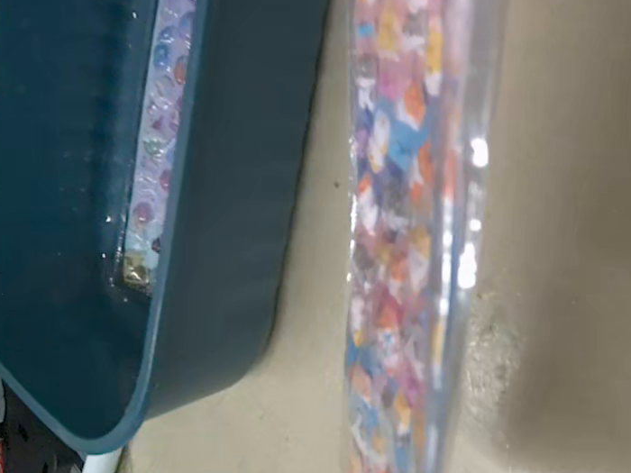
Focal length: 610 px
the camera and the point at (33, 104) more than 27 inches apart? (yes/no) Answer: no
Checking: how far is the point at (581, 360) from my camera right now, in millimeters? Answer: approximately 176 millimeters
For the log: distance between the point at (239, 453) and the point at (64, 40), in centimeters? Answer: approximately 21.0 centimeters
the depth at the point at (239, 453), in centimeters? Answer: approximately 29.3 centimeters
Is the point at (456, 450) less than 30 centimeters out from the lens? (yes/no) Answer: yes
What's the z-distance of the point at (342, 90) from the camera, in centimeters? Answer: approximately 24.2 centimeters
